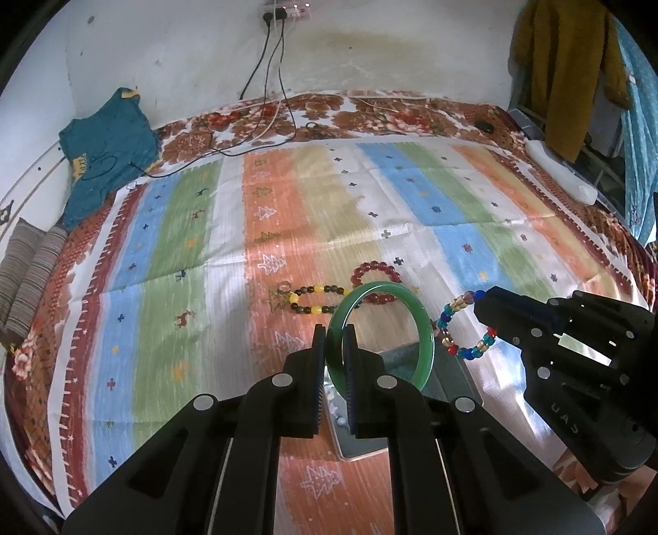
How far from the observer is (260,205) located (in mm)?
464

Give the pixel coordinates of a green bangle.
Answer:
[425, 329]

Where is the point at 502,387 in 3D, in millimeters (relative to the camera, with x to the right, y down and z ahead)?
(212, 146, 241)

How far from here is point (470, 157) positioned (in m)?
0.674

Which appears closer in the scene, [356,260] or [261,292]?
[261,292]

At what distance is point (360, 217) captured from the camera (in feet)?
1.446

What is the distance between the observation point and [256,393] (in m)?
0.069

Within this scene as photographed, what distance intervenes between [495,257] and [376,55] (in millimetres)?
905

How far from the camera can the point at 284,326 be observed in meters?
0.307

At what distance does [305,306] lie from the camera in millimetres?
330

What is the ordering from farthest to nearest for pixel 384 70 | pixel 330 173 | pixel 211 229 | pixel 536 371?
1. pixel 384 70
2. pixel 330 173
3. pixel 211 229
4. pixel 536 371

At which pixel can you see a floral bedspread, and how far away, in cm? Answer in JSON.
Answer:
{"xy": [370, 111], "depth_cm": 78.6}

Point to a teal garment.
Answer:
(106,151)

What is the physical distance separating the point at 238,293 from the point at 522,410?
0.413m

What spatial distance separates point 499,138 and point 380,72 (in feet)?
1.886

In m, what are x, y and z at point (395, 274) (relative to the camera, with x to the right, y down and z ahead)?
(0.091, 0.004, 0.363)

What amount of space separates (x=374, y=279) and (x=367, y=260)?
0.035 metres

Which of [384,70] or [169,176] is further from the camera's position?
[384,70]

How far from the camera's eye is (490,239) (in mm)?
426

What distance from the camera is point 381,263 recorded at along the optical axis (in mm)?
375
